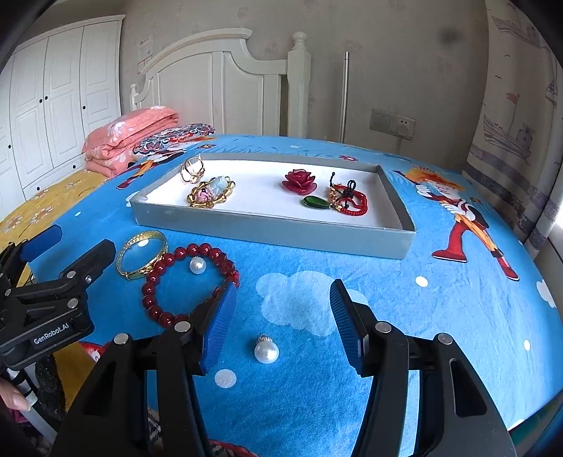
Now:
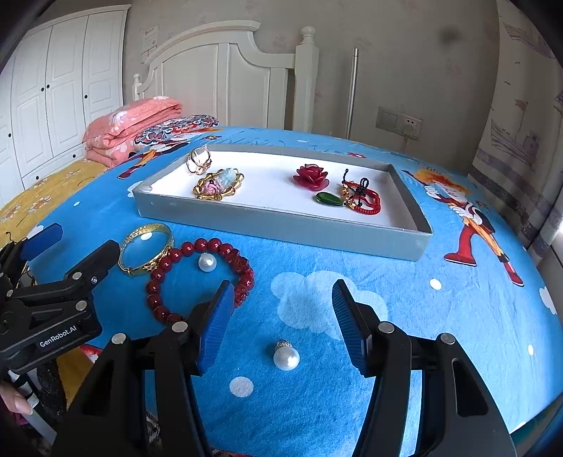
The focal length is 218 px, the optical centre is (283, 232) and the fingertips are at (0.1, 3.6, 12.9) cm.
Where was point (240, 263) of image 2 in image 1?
[227, 265]
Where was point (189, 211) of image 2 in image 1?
[183, 219]
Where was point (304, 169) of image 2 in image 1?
[292, 174]
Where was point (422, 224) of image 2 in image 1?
[407, 223]
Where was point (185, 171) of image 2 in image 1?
[180, 180]
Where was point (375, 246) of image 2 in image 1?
[360, 246]
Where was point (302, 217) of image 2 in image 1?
[288, 221]
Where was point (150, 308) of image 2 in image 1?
[145, 308]
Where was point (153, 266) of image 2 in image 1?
[148, 270]
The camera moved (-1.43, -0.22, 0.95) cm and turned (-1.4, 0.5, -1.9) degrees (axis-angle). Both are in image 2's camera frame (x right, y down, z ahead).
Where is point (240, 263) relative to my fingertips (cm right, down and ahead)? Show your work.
Match in image 1: (227, 265)
Lens distortion: small
Corrected for the turn = (227, 265) rotated by (1.4, -0.5, 1.9) degrees = (224, 258)
Disparity in x = 224 - 240 = -16 px
Pixels from centre = 224 - 283 = -59 px
Depth = (focal length * move right - pixels from centre * move ahead) / disparity = (218 * (-1.43) - (-59) * 0.95) / (-16) = (-311.74 - (-56.05)) / (-16) = -255.69 / (-16) = 16.0 cm
Right of the camera = (x - centre x) * depth / focal length = (240 - 283) * 16.0 / 218 = -3.2 cm
Down from the camera = (y - centre y) * depth / focal length = (263 - 232) * 16.0 / 218 = 2.3 cm
From the fingertips = (right, down, depth) - fingertips = (-3.2, 2.3, 16.0) - (0.1, 3.6, 12.9) = (-3.3, -1.3, 3.1) cm
Between the fingers? no
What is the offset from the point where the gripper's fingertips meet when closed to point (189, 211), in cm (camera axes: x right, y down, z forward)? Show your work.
Match in image 1: (183, 219)
Lens distortion: small
Corrected for the turn = (183, 219) rotated by (1.4, -0.5, 1.9) degrees = (181, 210)
Disparity in x = 181 - 189 = -8 px, too small to triangulate
Depth ~ 18.6 cm
Right of the camera ~ -8.6 cm
Down from the camera ~ -1.9 cm
From the fingertips = (right, down, depth) - fingertips = (-8.6, -1.9, 18.6) - (0.1, 3.6, 12.9) = (-8.7, -5.5, 5.7) cm
Between the fingers? no
